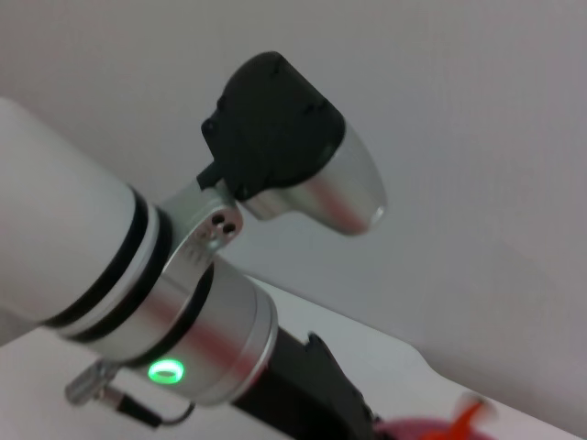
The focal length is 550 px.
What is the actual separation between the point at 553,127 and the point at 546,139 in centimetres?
1.1

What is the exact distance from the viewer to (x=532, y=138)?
0.420m

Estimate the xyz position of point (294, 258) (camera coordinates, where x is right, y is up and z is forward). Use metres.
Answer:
(-0.006, -0.044, 0.658)

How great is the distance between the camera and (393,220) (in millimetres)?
539

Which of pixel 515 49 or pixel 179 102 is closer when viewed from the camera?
pixel 515 49

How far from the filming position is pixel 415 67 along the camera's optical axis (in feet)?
1.500

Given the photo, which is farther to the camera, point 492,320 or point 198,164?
point 198,164

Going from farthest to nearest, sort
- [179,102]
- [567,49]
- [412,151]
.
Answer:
[179,102] > [412,151] > [567,49]

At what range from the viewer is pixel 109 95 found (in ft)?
2.593

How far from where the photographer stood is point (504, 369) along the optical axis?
548 millimetres

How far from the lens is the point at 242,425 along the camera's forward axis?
0.536m

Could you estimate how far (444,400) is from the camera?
0.538 meters

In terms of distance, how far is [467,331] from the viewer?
552mm

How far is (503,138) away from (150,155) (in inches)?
19.78

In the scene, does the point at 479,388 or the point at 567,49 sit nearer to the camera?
the point at 567,49

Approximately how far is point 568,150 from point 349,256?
255 mm

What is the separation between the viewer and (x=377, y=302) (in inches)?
24.03

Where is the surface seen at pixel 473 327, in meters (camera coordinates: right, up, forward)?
(0.170, -0.104, 0.546)

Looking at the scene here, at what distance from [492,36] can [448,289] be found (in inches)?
9.50

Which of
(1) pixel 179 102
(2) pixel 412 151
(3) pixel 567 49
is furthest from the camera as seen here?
(1) pixel 179 102

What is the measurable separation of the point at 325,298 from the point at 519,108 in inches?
13.07

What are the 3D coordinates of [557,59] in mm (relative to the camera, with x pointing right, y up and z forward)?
(175, 111, 382)

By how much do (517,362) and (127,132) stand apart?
1.913 ft
